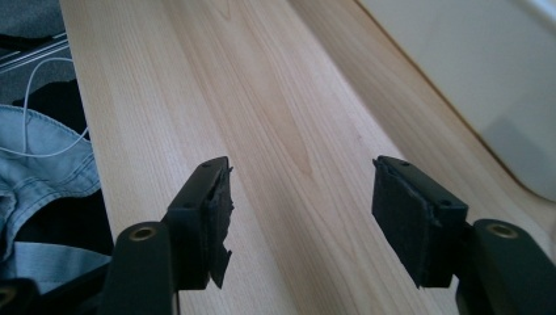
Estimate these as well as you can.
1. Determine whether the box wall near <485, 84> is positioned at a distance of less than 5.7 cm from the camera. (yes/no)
no
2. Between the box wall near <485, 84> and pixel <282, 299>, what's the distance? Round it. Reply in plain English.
It comes to 15 cm.
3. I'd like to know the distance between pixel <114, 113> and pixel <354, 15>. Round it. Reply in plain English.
It comes to 19 cm.
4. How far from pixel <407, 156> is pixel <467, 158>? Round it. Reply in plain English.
Around 3 cm.
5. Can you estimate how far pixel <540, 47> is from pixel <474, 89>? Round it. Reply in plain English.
4 cm or so.
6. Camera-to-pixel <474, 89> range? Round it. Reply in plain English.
The camera is 15 cm from pixel <474, 89>.
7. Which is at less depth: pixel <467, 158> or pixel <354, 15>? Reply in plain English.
The nearer one is pixel <467, 158>.
